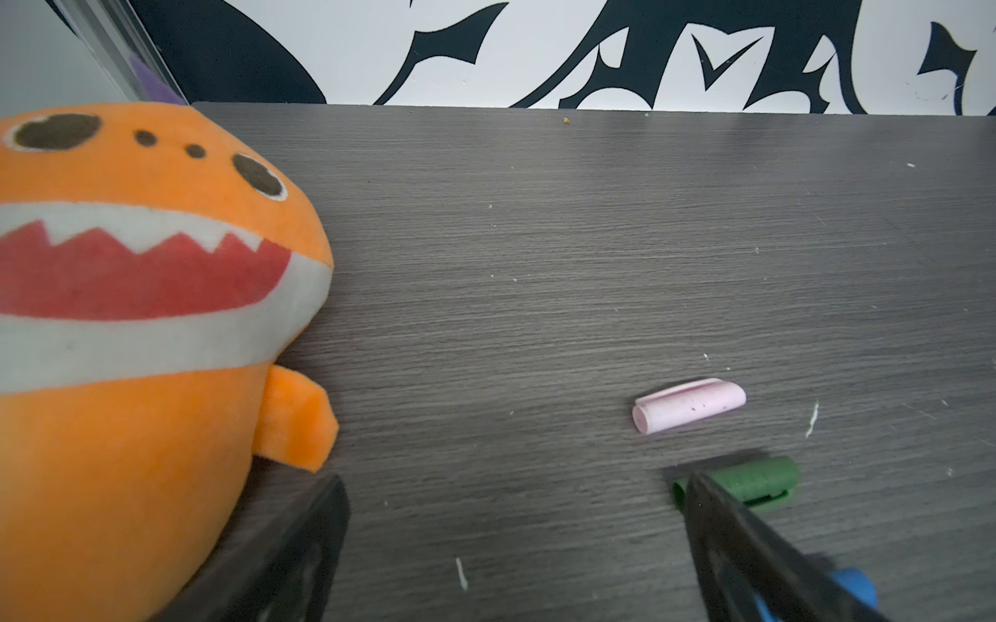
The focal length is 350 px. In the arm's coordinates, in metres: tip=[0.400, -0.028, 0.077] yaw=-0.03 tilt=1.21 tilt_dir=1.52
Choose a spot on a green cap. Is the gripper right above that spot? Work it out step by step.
Green cap: at (759, 482)
Where the gripper would land: (498, 545)
Gap right in the picture ≈ 0.114 m
Gap up in the picture ≈ 0.021 m
Picture right, in the arm's axes = (cos(yaw), sin(yaw)) = (cos(-0.03), sin(-0.03)) = (1.000, -0.030)
Picture up, in the arm's axes = (-sin(yaw), cos(yaw)) = (0.030, 1.000)
Move = gap right · picture right + gap up · picture up = 0.114 · (1.000, -0.030) + 0.021 · (0.030, 1.000) = (0.115, 0.018) m
Goal = tip + move = (0.400, -0.028) + (0.115, 0.018) = (0.515, -0.010) m
Distance to move = √(0.115² + 0.018²) = 0.116 m
Lined up (within 0.02 m)? 0.116 ≥ 0.02, so no
